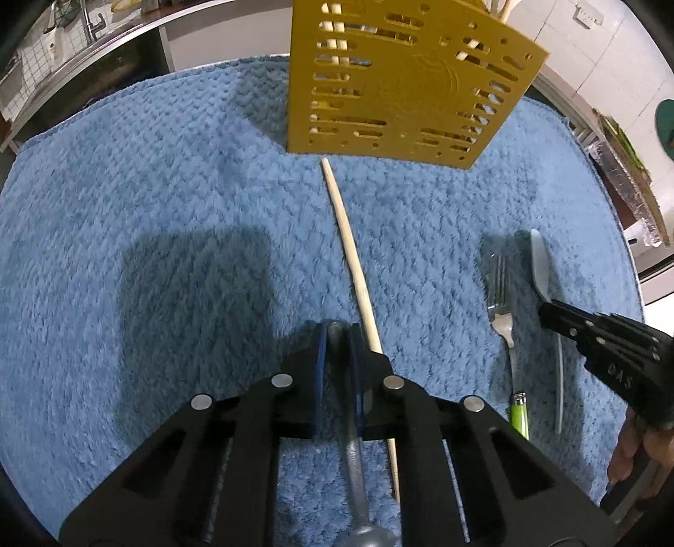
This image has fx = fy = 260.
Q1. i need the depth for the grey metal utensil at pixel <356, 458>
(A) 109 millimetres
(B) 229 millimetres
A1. A

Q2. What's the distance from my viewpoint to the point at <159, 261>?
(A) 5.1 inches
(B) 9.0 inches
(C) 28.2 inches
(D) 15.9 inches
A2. A

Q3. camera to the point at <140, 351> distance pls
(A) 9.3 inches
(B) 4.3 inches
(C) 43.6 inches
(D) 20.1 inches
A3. B

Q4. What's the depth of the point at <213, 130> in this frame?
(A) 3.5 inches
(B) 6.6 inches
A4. B

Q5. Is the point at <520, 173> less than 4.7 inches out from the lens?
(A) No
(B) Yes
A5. A

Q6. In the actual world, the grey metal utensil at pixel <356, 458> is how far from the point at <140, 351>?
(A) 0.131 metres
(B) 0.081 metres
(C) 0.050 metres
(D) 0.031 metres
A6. A

